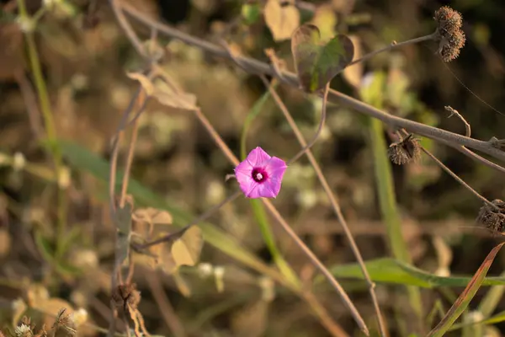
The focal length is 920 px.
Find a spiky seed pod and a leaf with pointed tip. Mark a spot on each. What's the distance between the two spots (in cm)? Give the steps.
Spiky seed pod: pixel (449, 33), depth ≈ 32.1 cm
Leaf with pointed tip: pixel (319, 56), depth ≈ 35.6 cm
Offset across the image ≈ 4.3 cm
Depth offset = 35.6 - 32.1 = 3.5 cm
Total distance = √(offset across the image² + depth offset²) = √(4.3² + 3.5²) = 5.5 cm
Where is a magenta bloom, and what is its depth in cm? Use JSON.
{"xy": [260, 174], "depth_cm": 33.5}
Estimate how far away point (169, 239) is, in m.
0.37
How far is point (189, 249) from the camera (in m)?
0.37
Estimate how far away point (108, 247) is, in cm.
51.9
